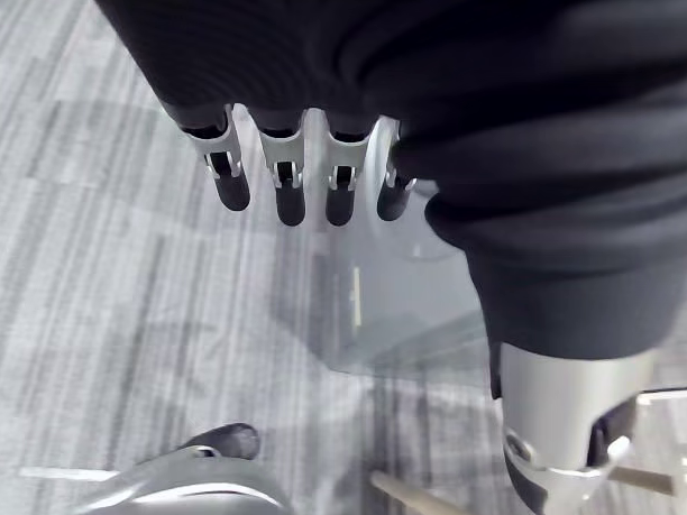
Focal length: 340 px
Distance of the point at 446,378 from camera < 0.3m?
No.

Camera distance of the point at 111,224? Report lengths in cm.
59.5cm.

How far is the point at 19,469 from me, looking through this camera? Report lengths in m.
0.445m.

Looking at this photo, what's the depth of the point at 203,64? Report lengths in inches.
2.8in.

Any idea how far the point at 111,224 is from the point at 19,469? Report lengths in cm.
36.7cm.

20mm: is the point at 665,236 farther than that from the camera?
Yes.

